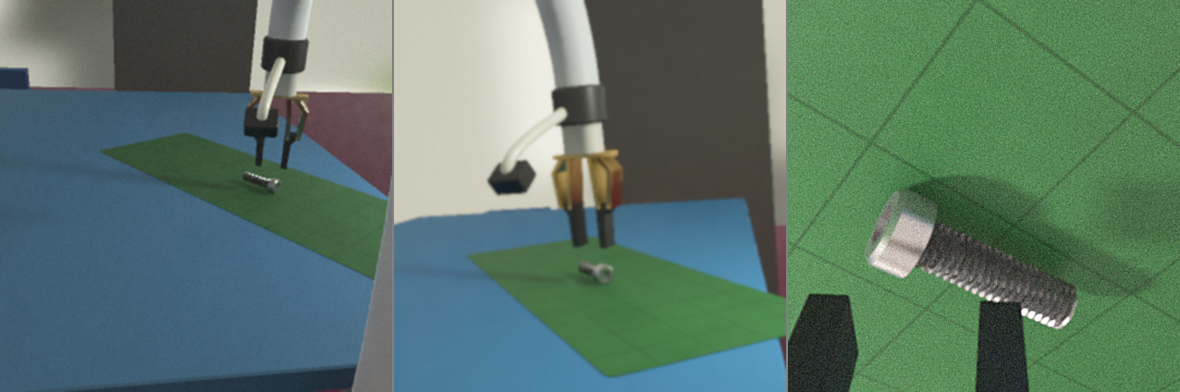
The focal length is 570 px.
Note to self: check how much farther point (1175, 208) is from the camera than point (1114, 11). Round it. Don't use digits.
Four centimetres
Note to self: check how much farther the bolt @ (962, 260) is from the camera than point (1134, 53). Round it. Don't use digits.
Two centimetres
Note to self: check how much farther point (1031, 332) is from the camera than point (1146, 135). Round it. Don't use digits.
Six centimetres
